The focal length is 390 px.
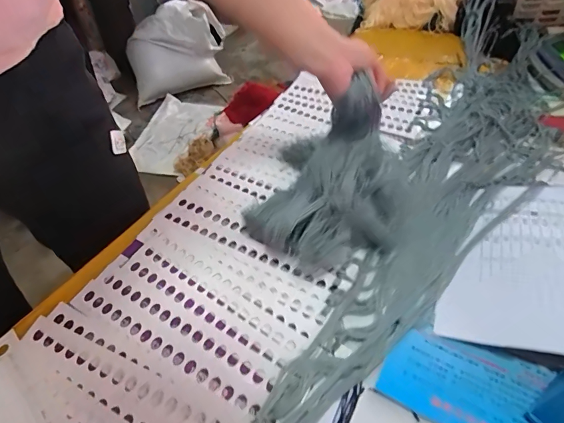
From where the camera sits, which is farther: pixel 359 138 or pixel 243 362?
pixel 359 138

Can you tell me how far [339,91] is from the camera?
1.417 ft

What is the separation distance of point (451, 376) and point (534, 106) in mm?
480

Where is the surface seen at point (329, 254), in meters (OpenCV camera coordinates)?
(0.050, 0.046, 0.421)

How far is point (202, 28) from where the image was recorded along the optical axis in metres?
1.831

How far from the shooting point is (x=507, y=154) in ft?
1.839

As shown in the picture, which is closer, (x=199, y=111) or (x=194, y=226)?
(x=194, y=226)

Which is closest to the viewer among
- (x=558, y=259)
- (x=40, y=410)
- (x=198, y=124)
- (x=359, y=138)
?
(x=40, y=410)

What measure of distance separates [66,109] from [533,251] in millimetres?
504

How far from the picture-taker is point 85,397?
314 millimetres

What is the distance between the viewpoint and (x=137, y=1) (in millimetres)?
1799

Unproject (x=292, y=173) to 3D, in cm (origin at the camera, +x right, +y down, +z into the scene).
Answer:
(1.3, -5.1, 53.1)

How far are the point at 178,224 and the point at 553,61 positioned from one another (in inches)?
28.01

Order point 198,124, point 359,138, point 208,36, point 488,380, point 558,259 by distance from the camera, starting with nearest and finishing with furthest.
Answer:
point 488,380 → point 558,259 → point 359,138 → point 198,124 → point 208,36

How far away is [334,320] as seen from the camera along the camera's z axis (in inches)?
14.55

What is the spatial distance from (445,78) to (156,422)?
0.720 metres

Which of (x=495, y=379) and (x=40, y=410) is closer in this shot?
(x=40, y=410)

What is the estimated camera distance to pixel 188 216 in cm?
46.9

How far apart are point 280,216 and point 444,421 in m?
0.223

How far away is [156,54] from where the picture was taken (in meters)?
1.907

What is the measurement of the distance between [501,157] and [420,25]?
501 mm

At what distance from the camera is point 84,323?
36.2cm

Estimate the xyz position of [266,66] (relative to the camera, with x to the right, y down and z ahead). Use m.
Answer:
(-0.097, -0.836, 2.252)
